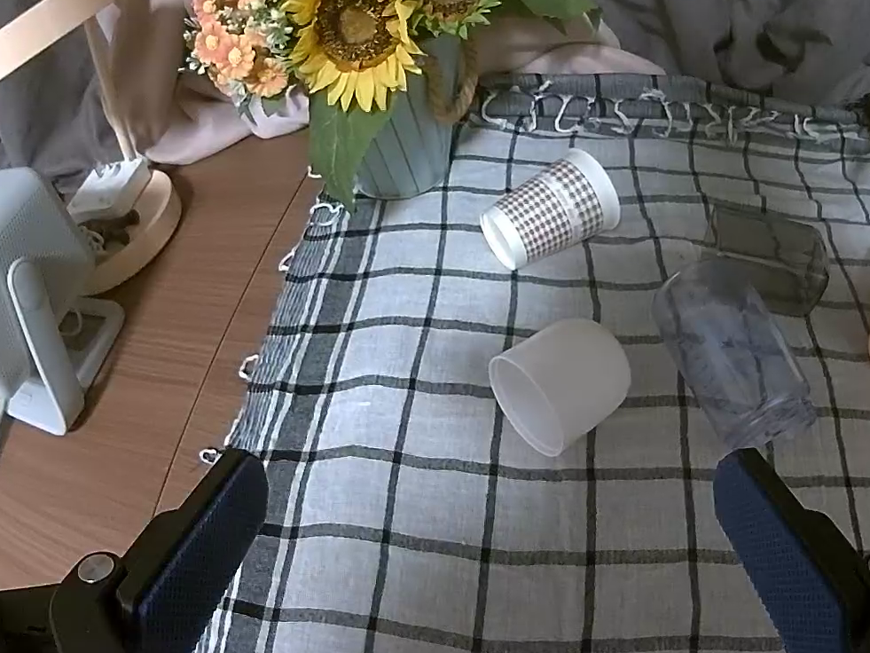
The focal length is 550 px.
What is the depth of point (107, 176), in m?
0.49
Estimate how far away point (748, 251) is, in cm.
42.6
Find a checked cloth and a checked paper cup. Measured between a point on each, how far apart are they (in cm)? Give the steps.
Checked cloth: at (497, 548), depth ≈ 29.0 cm
Checked paper cup: at (552, 208), depth ≈ 40.0 cm
Difference in the image plane ≈ 21.4 cm
Depth difference = 40.0 − 29.0 = 11.0 cm
Total distance = √(difference in the image plane² + depth difference²) = √(21.4² + 11.0²) = 24.1 cm
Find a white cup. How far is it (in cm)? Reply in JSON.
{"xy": [560, 384], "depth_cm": 29.1}
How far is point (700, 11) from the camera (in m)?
0.46
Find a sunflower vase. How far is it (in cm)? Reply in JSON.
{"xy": [400, 140], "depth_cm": 44.3}
